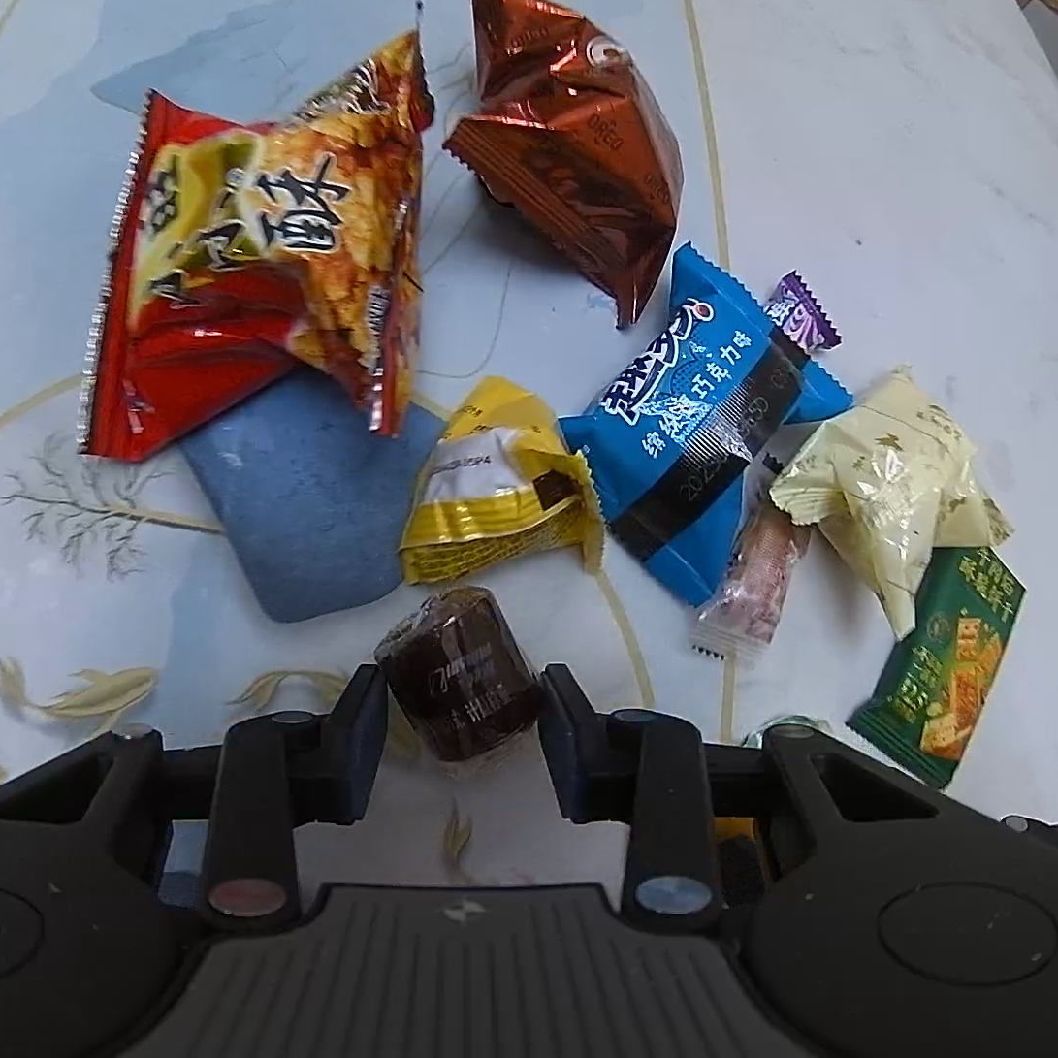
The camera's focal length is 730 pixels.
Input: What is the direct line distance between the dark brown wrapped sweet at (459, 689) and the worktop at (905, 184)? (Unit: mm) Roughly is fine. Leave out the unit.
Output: 286
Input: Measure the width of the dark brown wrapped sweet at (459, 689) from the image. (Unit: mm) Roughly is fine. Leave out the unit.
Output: 26
